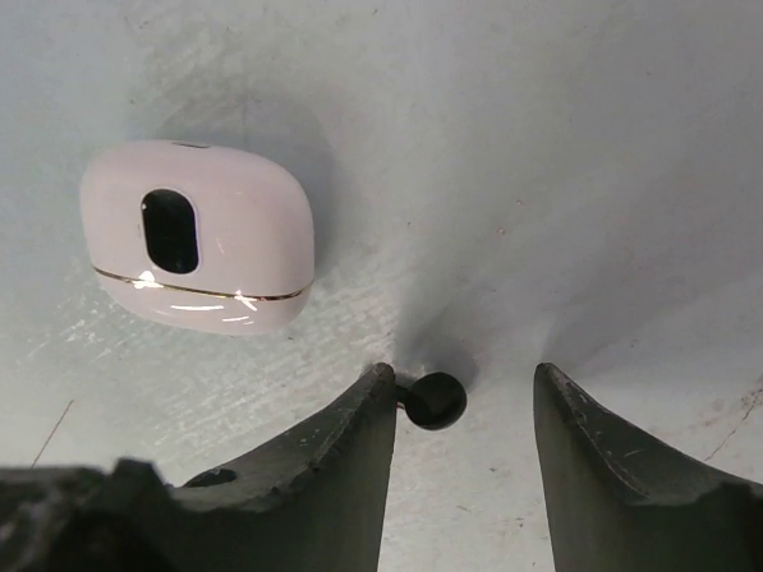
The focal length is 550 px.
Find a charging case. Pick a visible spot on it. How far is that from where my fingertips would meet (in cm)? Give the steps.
Where the fingertips would meet: at (461, 373), depth ≈ 14.9 cm
Charging case: at (194, 210), depth ≈ 11.6 cm
Ahead = object depth - fingertip depth = 11.6 - 14.9 = -3.3 cm
Right of the fingertips ≈ -5.6 cm
Down from the fingertips ≈ -3.8 cm
Distance = √(ahead² + right² + down²) = √((-3.3)² + (-5.6)² + (-3.8)²) = 7.5 cm
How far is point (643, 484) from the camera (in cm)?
6.9
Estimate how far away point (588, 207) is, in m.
0.129
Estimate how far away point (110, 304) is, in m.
0.159
